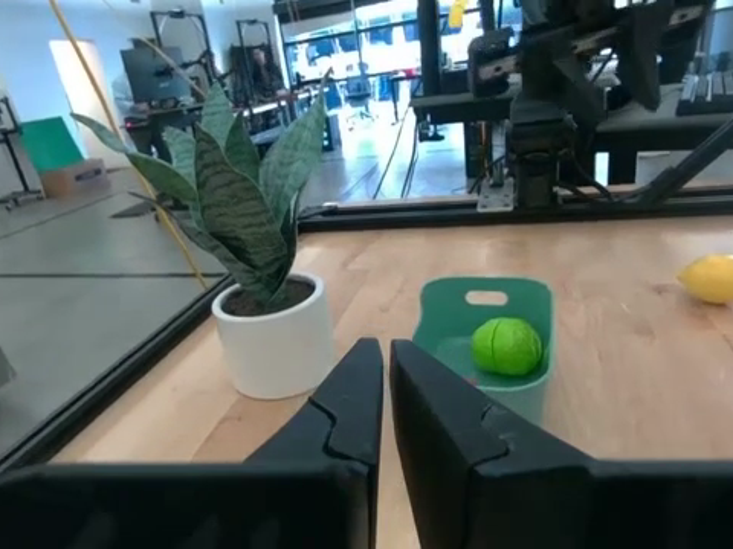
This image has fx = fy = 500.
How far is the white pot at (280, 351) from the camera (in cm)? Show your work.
True size ≈ 8.9 cm
Edges: (223, 349), (331, 326)
Apparent size = √((331 − 223)² + (349 − 326)²) = 110 px
Distance = focal length × true size ÷ apparent size = 500 × 8.9 ÷ 110 = 40.5 cm
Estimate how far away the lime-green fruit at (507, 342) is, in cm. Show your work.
True size ≈ 4.2 cm
Edges: (507, 317), (507, 374)
Apparent size = 374 − 317 = 57 px
Distance = focal length × true size ÷ apparent size = 500 × 4.2 ÷ 57 = 36.8 cm
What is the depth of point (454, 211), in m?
0.74
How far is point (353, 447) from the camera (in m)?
0.06
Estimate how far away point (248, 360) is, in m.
0.39
